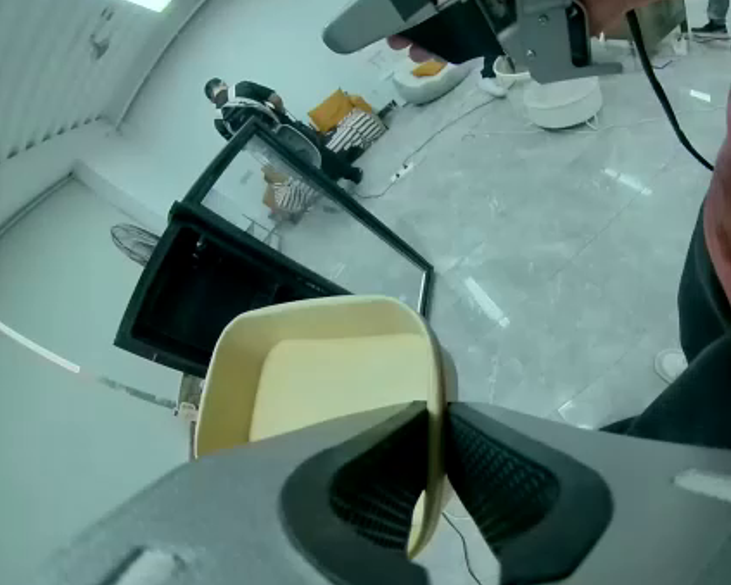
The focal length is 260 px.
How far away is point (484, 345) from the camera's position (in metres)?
0.98

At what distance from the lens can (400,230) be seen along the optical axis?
1735 millimetres

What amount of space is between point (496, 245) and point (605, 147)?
0.79 meters

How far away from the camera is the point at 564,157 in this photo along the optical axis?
99.6 centimetres

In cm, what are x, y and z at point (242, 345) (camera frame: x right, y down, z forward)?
(-9.2, 4.0, 19.4)

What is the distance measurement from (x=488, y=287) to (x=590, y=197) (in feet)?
2.08

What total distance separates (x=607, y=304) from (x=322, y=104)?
11.621ft

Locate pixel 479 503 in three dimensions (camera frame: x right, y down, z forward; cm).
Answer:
(4.0, 8.5, 8.1)

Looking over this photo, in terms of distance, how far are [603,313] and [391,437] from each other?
99.7cm

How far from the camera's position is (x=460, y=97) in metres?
2.04

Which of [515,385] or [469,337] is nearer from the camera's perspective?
[515,385]

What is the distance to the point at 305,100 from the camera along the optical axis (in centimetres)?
297.2

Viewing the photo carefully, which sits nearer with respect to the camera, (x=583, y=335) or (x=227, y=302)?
(x=583, y=335)

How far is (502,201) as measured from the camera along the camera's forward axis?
1.20 metres

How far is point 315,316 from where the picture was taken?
0.547ft

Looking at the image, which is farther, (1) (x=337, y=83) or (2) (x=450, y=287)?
(1) (x=337, y=83)

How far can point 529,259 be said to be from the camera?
0.96 m
